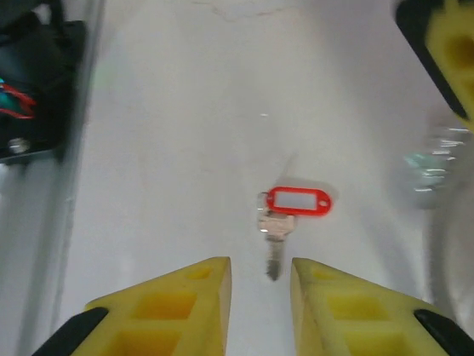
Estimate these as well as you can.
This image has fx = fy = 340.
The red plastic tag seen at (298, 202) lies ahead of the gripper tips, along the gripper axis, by 0.138 metres.
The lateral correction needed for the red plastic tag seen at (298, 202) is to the right.
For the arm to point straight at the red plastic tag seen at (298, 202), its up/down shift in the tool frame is 0.072 metres down.
